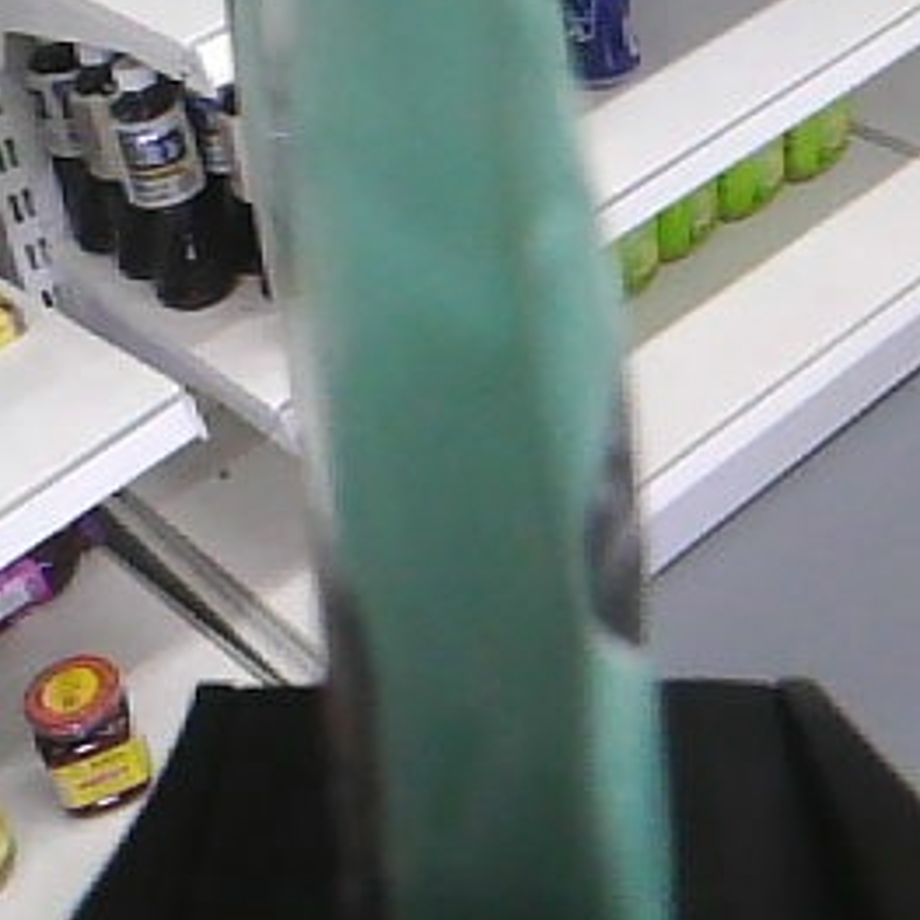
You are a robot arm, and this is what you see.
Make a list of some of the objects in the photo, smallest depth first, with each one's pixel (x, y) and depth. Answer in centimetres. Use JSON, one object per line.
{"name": "small jar", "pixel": [78, 708], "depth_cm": 121.8}
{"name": "dark glass bottle", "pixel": [169, 187], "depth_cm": 128.3}
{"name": "dark glass bottle", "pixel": [92, 92], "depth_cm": 128.4}
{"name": "dark glass bottle", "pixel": [50, 71], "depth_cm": 132.7}

